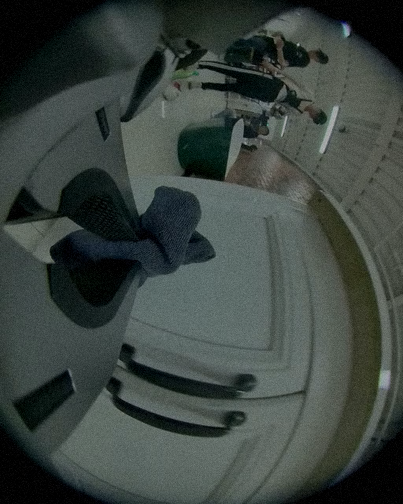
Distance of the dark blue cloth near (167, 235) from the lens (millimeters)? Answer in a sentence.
The camera is 92 millimeters from the dark blue cloth near (167, 235).

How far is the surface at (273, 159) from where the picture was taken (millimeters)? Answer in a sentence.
It's 2272 millimeters away.

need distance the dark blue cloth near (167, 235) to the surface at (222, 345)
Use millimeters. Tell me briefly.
~112 millimeters

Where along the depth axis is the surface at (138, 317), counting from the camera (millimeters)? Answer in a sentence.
I'd estimate 105 millimeters.

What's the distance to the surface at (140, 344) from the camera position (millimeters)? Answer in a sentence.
It's about 89 millimeters away.

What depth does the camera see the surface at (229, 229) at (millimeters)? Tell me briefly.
Maybe 176 millimeters.

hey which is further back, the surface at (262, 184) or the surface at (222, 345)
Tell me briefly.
The surface at (262, 184), by depth.

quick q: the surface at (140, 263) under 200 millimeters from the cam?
yes

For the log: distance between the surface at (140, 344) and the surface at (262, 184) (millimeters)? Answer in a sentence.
The distance is about 1792 millimeters.

